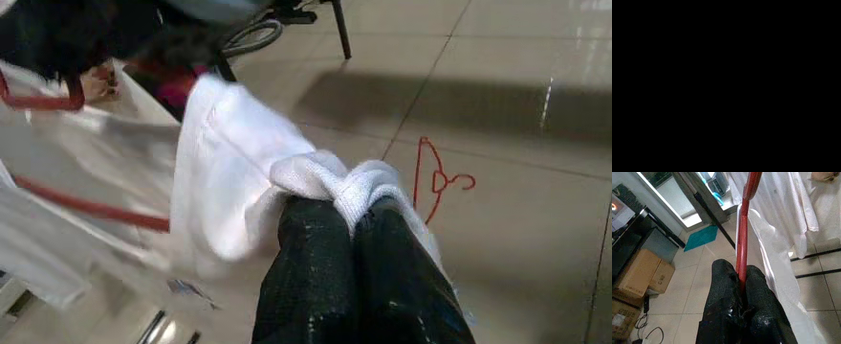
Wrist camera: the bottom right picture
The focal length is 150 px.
More than 100 inches between the camera and pixel (642, 334)? True or false?
false
What depth does the camera see pixel (642, 322) at? Tell me briefly.
Approximately 59.7 inches.
How much is the distance from pixel (781, 195) to pixel (839, 283)? Tell me briefly.
23.6 inches
Check whether pixel (781, 195) lies at a greater depth than pixel (839, 283). True or false?
false
Find the depth of pixel (792, 212). Tell me briefly.
I'd estimate 22.7 inches.
